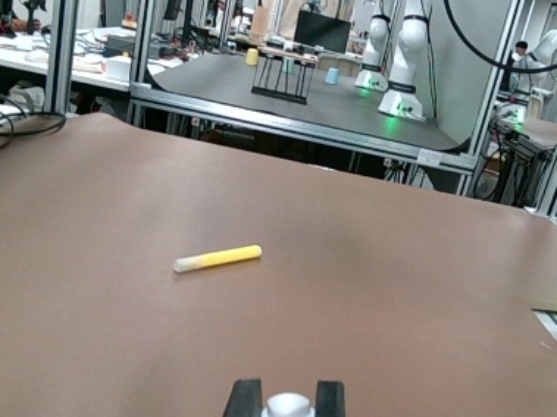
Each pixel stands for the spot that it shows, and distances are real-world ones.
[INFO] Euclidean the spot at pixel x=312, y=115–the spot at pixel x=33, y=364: 176.9 centimeters.
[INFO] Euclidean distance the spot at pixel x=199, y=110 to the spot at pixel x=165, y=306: 142.7 centimeters.
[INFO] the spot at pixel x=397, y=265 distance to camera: 87.9 centimeters.
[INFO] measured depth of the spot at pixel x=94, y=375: 49.5 centimeters.
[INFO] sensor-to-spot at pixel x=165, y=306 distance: 62.7 centimeters.
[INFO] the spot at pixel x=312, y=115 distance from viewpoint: 216.1 centimeters.
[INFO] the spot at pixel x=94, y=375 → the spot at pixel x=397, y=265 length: 51.6 centimeters.
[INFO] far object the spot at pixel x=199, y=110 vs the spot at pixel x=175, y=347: The spot at pixel x=199, y=110.
